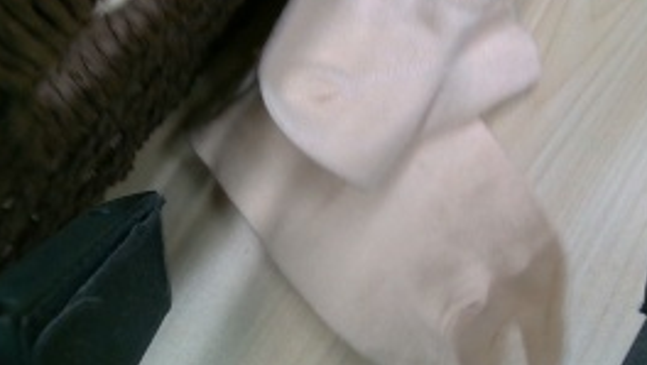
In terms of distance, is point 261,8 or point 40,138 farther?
point 261,8

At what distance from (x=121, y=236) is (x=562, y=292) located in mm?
147

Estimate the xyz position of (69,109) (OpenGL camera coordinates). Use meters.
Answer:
(-0.045, 0.013, -0.098)

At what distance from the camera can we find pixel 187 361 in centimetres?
16.4

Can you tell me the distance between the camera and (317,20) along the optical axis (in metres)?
0.14

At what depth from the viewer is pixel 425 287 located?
6.74 inches

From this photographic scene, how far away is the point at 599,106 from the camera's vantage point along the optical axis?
0.18 meters

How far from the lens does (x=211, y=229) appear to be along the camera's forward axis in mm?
169

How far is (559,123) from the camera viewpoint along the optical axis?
18.1cm

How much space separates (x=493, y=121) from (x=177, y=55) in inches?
4.13

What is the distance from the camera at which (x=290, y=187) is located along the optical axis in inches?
6.66

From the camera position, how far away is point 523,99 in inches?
7.11

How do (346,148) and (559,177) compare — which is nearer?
(346,148)

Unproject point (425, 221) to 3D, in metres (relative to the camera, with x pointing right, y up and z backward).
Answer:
(0.033, -0.013, -0.172)

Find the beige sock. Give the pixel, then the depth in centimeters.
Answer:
(412,241), 17.2 centimeters

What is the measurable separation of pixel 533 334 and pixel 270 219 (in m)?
0.09

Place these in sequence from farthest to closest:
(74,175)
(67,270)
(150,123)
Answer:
(150,123) > (74,175) > (67,270)

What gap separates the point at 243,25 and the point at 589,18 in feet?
0.40
